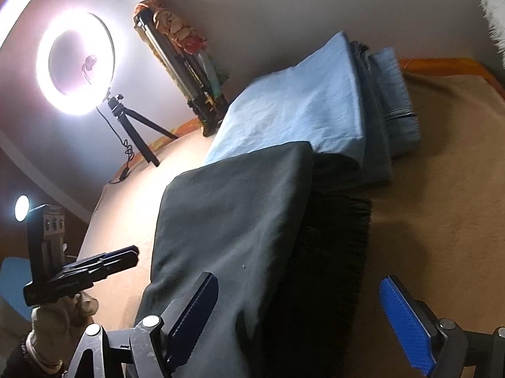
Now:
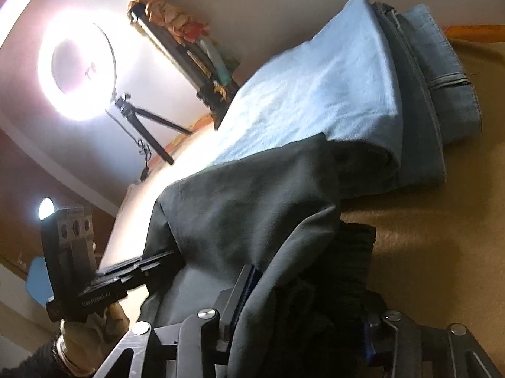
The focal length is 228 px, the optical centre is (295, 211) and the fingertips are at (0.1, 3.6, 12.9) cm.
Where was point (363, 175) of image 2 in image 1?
[337, 175]
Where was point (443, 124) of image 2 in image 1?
[392, 142]
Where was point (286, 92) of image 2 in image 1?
[276, 111]
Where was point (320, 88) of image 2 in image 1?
[306, 113]
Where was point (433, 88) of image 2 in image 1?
[388, 119]
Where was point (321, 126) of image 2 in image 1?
[313, 143]
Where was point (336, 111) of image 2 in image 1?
[322, 134]
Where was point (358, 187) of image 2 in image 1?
[332, 184]
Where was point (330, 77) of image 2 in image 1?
[314, 105]
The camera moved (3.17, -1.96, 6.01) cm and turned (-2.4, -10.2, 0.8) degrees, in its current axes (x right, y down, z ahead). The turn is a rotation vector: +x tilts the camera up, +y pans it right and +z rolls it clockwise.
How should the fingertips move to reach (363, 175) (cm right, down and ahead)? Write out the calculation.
In image 1: (337, 175)
Lens distortion: small
Without the rotation = (337, 175) rotated by (2.4, 10.2, -0.8) degrees = (381, 162)
Parallax in x = 381 - 363 = 18 px
Pixels from centre = 381 - 295 = 86 px
Depth = (focal length * move right - pixels from centre * move ahead) / parallax = (228 * 3.17 - 86 * 6.01) / 18 = (722.76 - 516.86) / 18 = 205.9 / 18 = 11.4 cm
Right of the camera = (x - centre x) * depth / focal length = (363 - 295) * 11.4 / 228 = 3.4 cm
Down from the camera = (y - centre y) * depth / focal length = (175 - 211) * 11.4 / 228 = -1.8 cm
From the fingertips = (right, down, depth) - fingertips = (3.4, -1.8, 11.4) - (0.1, 3.6, 12.9) = (3.3, -5.4, -1.5) cm
Is that point where the fingertips would close? no
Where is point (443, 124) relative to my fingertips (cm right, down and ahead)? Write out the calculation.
In image 1: (392, 142)
Lens distortion: too large to triangulate
Depth ≈ 11.3 cm
Right of the camera ≈ 9.2 cm
Down from the camera ≈ -5.4 cm
From the fingertips = (right, down, depth) - fingertips = (9.2, -5.4, 11.3) - (0.1, 3.6, 12.9) = (9.1, -9.0, -1.6) cm
Is that point where the fingertips would close? no
